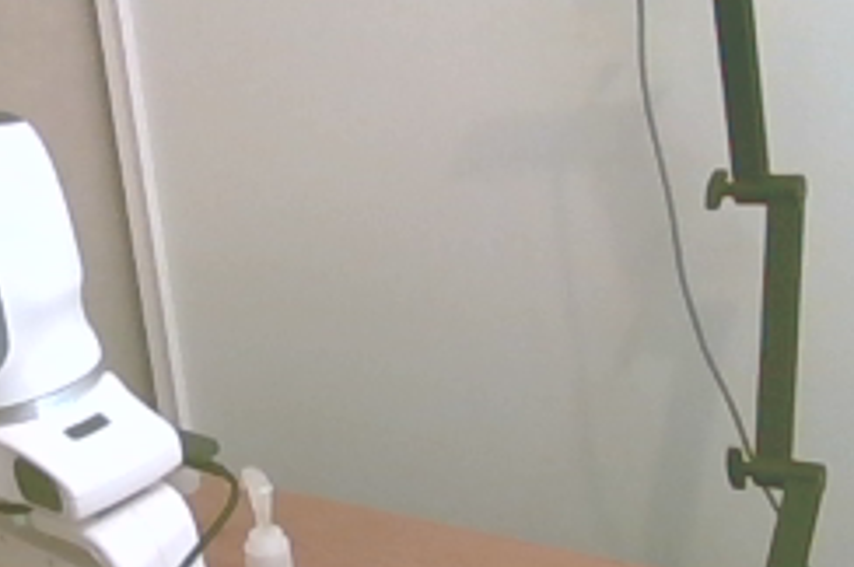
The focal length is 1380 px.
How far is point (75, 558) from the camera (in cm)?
65.2
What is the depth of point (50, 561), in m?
0.672
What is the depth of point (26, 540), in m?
0.686
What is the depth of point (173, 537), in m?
0.621
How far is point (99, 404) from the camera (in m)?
0.647
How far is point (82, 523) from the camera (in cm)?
61.3
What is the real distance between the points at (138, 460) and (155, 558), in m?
0.044
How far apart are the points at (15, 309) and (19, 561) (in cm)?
15.6
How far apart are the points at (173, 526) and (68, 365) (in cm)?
8.8
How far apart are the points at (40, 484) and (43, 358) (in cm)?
5.7
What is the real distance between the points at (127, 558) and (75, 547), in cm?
5.3
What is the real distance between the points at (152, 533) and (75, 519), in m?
0.036
